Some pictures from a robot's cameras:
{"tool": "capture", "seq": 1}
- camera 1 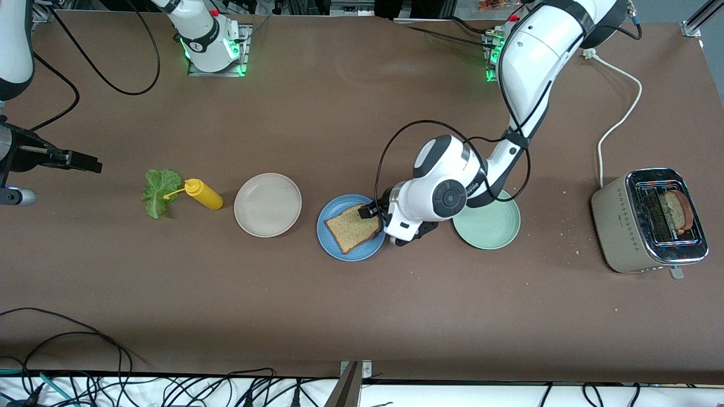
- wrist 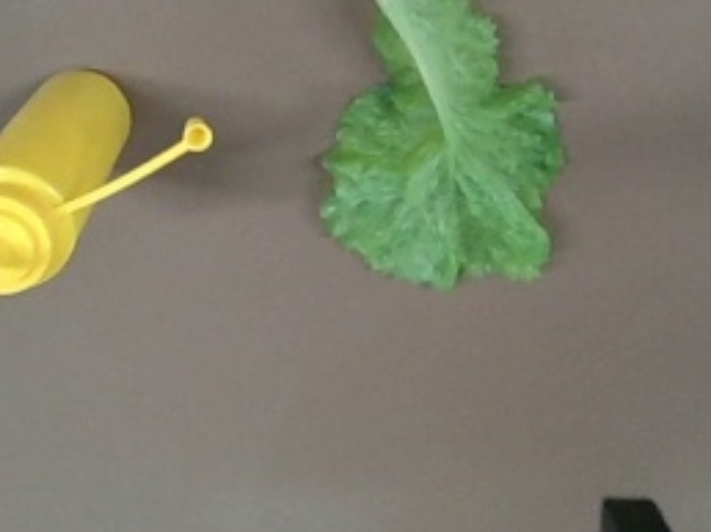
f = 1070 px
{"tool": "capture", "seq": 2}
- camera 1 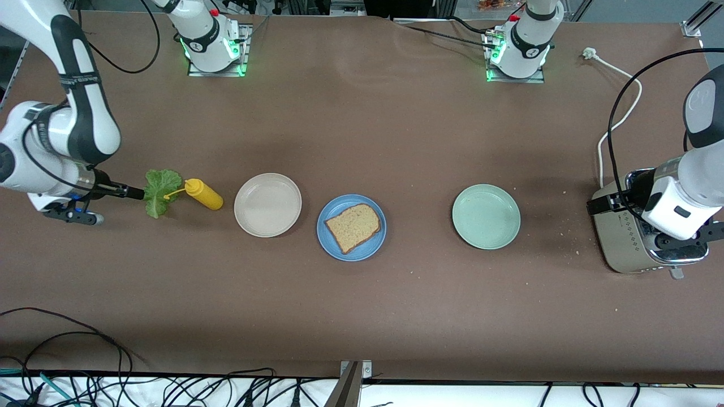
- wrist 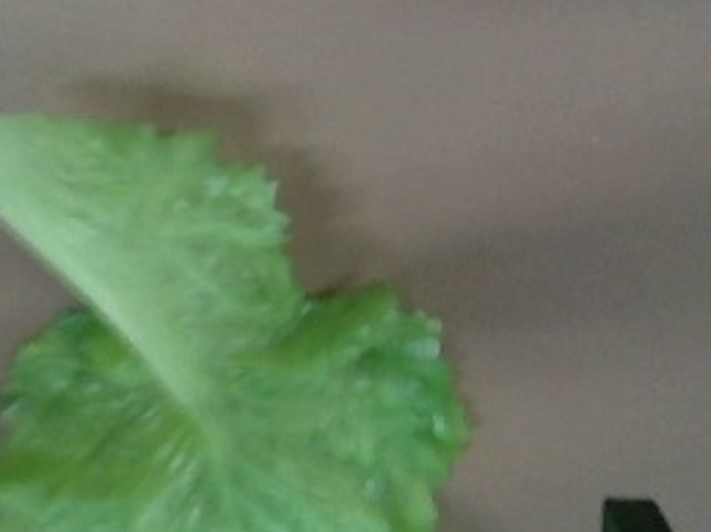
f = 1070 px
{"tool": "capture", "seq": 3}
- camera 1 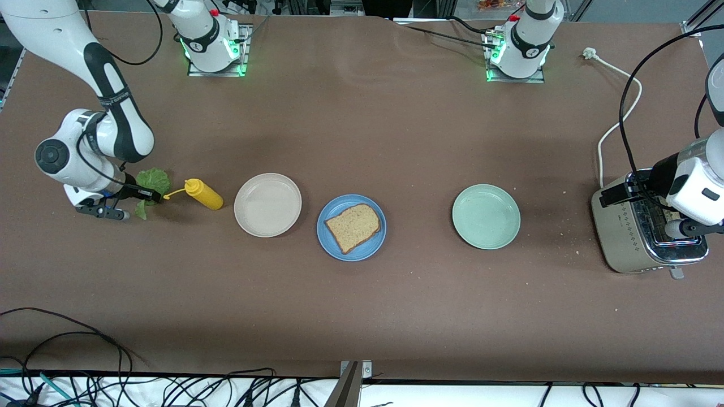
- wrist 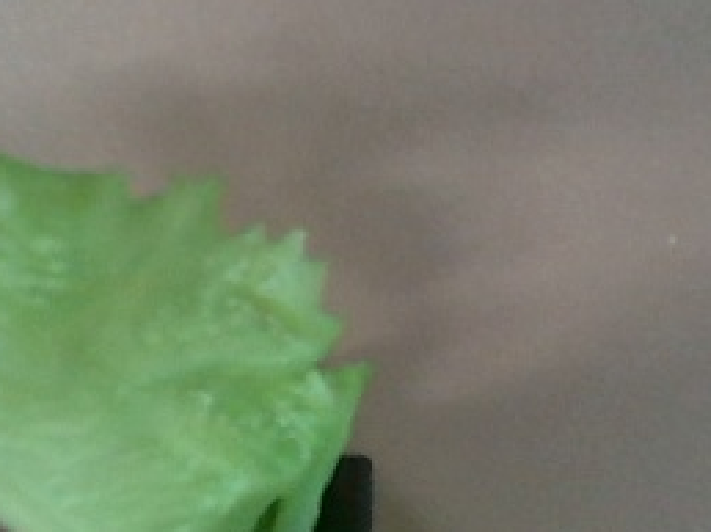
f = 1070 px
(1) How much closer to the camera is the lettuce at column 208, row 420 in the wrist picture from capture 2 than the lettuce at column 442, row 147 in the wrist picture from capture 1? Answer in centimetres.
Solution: 25.4
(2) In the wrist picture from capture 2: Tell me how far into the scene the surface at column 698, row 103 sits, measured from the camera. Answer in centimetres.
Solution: 23.4
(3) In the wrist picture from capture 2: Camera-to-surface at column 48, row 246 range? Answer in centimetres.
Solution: 19.7
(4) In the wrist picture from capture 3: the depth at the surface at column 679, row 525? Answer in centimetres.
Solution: 17.7
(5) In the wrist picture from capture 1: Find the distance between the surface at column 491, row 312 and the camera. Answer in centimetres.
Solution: 55.1
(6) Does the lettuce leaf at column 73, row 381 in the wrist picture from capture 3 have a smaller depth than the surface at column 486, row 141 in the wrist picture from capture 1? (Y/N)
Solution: Y
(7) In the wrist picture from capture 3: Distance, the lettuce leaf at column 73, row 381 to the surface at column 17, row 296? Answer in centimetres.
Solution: 1.3
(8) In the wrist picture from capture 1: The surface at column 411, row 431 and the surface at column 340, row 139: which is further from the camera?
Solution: surface at column 411, row 431
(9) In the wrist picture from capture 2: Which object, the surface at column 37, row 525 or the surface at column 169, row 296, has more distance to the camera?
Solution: surface at column 37, row 525
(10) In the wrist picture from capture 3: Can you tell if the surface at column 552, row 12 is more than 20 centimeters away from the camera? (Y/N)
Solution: N
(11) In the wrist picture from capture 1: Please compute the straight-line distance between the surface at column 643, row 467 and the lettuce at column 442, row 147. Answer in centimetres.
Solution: 22.7
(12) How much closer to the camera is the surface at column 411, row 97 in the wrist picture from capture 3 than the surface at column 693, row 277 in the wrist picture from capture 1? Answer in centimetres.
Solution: 39.1
